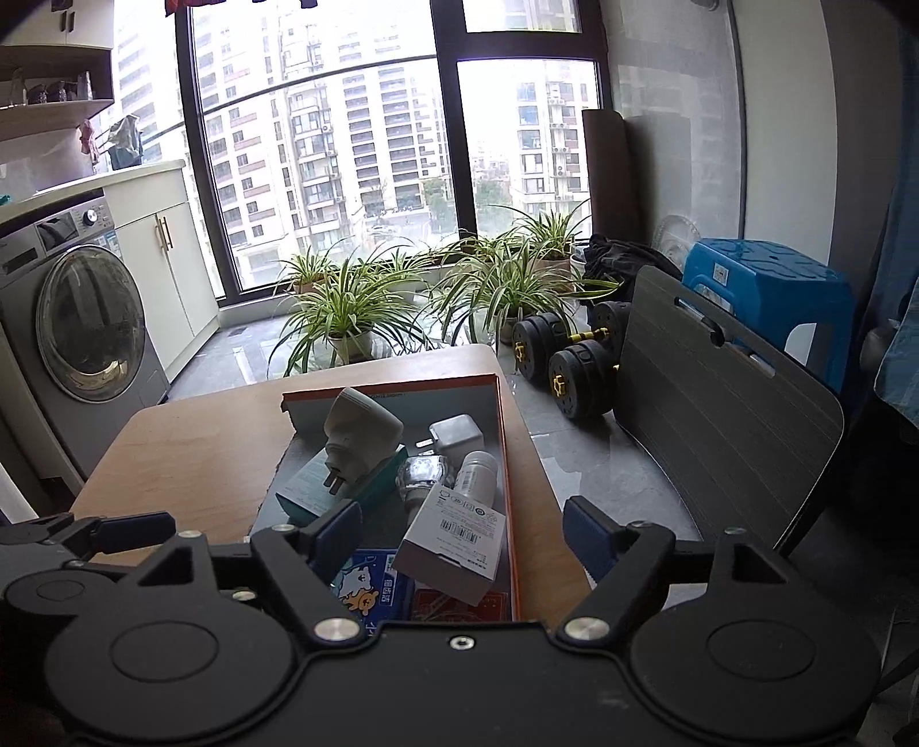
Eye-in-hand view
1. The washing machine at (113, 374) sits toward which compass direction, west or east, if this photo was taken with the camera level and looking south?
east
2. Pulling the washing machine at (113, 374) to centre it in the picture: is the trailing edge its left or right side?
left
